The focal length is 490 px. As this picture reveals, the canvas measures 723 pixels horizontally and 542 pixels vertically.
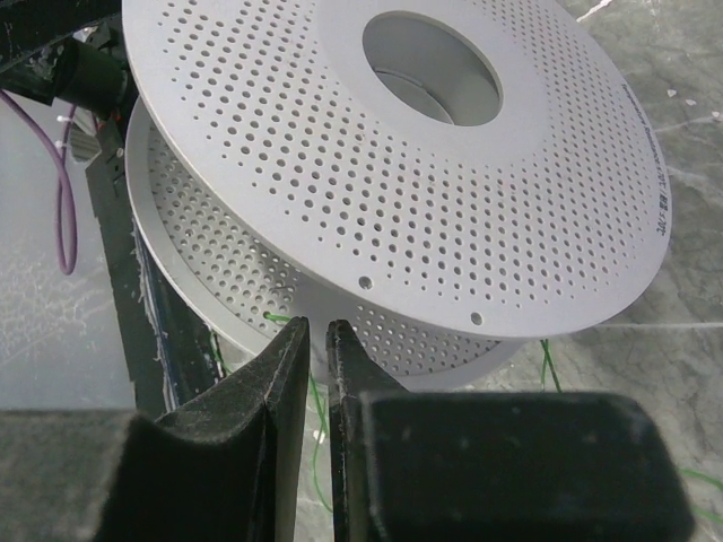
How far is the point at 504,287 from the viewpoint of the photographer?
12.9cm

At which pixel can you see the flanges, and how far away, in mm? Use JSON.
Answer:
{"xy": [392, 169], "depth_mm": 128}

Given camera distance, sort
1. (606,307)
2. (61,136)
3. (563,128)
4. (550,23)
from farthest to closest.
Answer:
(61,136) > (550,23) > (563,128) > (606,307)

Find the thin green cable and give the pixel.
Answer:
[314,395]

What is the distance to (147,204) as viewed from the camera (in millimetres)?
163

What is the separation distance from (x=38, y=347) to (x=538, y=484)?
66.1cm

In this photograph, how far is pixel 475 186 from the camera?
13.9 cm

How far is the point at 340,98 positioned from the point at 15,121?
714 mm

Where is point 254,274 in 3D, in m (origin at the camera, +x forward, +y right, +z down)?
(0.175, -0.039, 0.001)

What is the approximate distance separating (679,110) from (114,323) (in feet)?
1.623

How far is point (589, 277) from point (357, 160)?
0.242 feet

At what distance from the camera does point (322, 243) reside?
4.34 inches

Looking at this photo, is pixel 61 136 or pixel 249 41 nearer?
pixel 249 41

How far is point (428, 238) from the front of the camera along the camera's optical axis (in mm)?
124

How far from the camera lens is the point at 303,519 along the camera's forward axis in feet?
1.170

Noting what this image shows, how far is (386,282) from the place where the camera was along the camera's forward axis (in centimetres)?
11.3

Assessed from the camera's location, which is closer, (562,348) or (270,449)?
(270,449)

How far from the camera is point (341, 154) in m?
0.123

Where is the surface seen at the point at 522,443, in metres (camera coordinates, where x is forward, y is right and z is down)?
(0.033, 0.011, 0.011)
